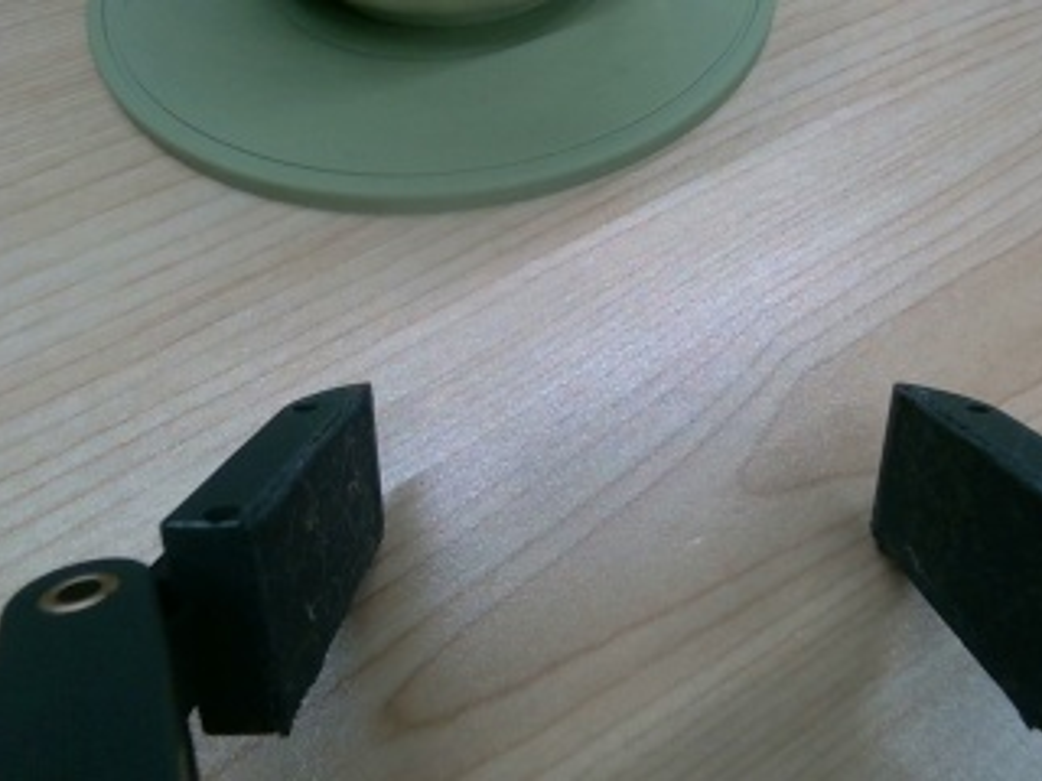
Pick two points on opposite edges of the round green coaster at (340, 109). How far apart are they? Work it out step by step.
Actual size ≈ 12.1 cm
Edge pixels: (122, 105), (714, 105)
Size in pixels = 714 − 122 = 592 px
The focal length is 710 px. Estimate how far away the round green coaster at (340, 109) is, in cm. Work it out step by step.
Distance = focal length × actual size ÷ size in pixels = 710 × 12.1 ÷ 592 = 14.5 cm
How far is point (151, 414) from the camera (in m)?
0.11
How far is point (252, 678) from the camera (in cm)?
6.3
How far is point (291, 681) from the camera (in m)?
0.07
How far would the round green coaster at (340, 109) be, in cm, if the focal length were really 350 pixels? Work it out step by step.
Distance = focal length × actual size ÷ size in pixels = 350 × 12.1 ÷ 592 = 7.2 cm
